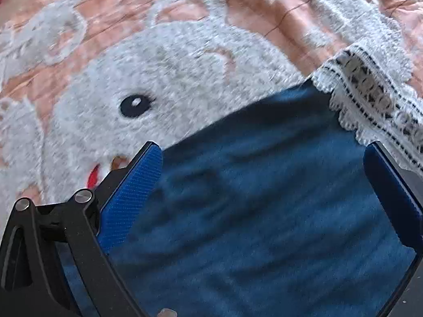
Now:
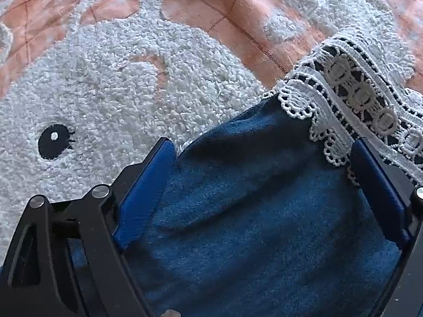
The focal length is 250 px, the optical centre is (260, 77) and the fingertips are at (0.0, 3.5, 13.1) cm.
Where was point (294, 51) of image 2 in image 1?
[324, 54]
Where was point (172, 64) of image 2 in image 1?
[238, 56]
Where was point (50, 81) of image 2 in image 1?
[131, 62]
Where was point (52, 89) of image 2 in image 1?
[134, 68]
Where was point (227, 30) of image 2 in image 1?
[278, 36]
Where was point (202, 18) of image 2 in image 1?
[259, 26]
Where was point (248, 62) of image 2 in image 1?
[293, 59]
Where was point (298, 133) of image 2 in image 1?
[322, 102]
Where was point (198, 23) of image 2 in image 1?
[256, 30]
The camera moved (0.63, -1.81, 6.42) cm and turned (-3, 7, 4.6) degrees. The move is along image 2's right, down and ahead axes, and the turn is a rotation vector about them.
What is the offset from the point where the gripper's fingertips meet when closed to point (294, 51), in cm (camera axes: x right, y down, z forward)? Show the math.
Match in image 1: (324, 54)
Lens distortion: small
Without the rotation = (324, 54) rotated by (3, -7, -4.6) degrees = (290, 38)
Parallax in y = 38 − 51 = -13 px
Pixels from centre = 38 − 77 = -39 px
Depth = (focal length × move down − pixels from centre × move ahead) / parallax = (250 × (-1.81) − (-39) × 6.42) / (-13) = (-452.5 − (-250.38)) / (-13) = -202.12 / (-13) = 15.5 cm
Right of the camera = (x − centre x) × depth / focal length = (294 − 260) × 15.5 / 250 = 2.1 cm
Down from the camera = (y − centre y) × depth / focal length = (51 − 77) × 15.5 / 250 = -1.6 cm
From the fingertips = (right, down, depth) − fingertips = (2.1, -1.6, 15.5) − (0.0, 3.5, 13.1) = (2.1, -5.1, 2.4) cm
Would the fingertips close on that exact spot? no
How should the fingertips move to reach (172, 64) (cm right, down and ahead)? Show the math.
Match in image 1: (238, 56)
Lens distortion: too large to triangulate
Depth ≈ 14.6 cm
Right of the camera ≈ -5.4 cm
Down from the camera ≈ -0.8 cm
From the fingertips = (right, down, depth) − fingertips = (-5.4, -0.8, 14.6) − (0.0, 3.5, 13.1) = (-5.4, -4.3, 1.5) cm
Would the fingertips close on that exact spot? no
